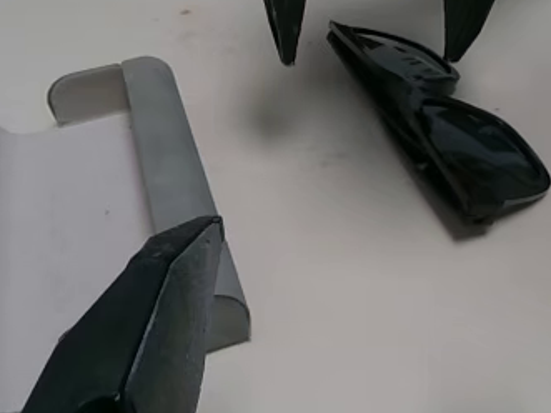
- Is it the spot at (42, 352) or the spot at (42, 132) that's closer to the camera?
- The closer one is the spot at (42, 352).
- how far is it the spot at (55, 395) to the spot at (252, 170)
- I'd say 7.8 inches.
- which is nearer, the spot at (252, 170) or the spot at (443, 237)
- Going with the spot at (443, 237).
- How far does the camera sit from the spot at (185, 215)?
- Around 8.7 inches.
